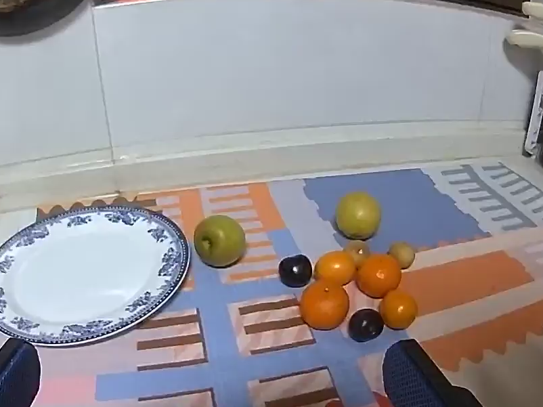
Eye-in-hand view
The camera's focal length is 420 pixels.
**Question:** From the camera's view, would pushing the green apple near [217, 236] on its right side make it slide toward the yellow-green fruit near [357, 211]?
A) yes
B) no
**Answer:** B

**Question:** If the yellow-green fruit near [357, 211] were slid straight toward the green apple, would it move right or left across the image?
A) right
B) left
**Answer:** B

**Question:** Which side edge of the image, left or right, would the blue-rimmed white plate near [82, 275] reach if pushed sideways along the longest route out?
A) left
B) right
**Answer:** B

